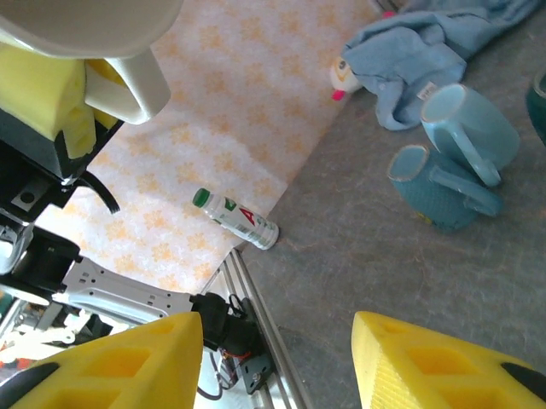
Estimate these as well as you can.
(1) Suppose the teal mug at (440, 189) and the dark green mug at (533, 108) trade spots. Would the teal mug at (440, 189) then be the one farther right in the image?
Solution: yes
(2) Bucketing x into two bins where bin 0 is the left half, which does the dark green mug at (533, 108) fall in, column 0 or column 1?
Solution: column 1
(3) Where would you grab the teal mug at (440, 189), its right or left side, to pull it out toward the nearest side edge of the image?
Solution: right
